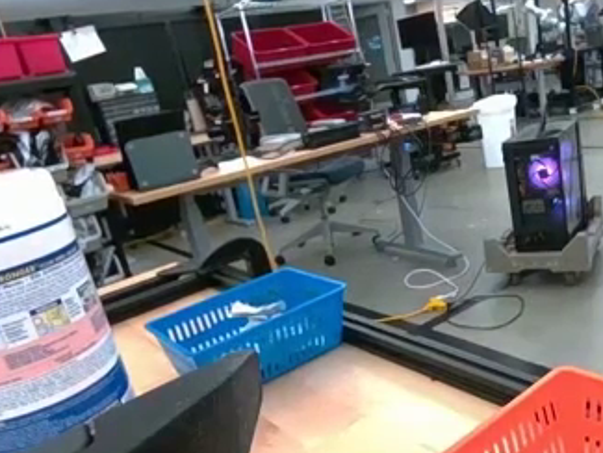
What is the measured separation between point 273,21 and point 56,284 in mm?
4227

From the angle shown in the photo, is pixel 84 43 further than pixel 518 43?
No

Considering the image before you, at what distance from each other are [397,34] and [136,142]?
291.6cm

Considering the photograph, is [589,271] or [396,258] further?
[396,258]

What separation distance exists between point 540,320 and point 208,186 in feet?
4.142

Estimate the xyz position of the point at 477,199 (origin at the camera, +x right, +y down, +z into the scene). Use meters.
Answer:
(1.122, -0.174, 3.706)

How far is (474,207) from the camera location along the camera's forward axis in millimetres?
3606

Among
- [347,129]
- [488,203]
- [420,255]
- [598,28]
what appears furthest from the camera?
[598,28]

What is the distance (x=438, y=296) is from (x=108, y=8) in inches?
120.75

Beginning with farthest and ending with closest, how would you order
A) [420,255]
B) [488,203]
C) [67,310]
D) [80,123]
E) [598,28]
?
[598,28]
[488,203]
[420,255]
[80,123]
[67,310]

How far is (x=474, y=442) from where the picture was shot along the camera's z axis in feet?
0.941

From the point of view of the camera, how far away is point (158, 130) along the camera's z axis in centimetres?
216.6

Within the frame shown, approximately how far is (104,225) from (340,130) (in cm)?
101.8

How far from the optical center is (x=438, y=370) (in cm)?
44.8

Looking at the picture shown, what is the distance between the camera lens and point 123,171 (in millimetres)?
2178

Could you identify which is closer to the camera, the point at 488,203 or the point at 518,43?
the point at 488,203

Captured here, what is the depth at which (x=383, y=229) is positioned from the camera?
142.50 inches

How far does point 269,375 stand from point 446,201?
11.455 feet

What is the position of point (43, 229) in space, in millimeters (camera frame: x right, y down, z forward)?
(-136, 3, 356)

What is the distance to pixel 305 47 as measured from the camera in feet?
12.242

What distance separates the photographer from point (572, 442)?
31.8cm

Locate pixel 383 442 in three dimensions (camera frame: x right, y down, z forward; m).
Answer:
(0.055, 0.145, 0.392)

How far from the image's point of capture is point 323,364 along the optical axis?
0.525 metres
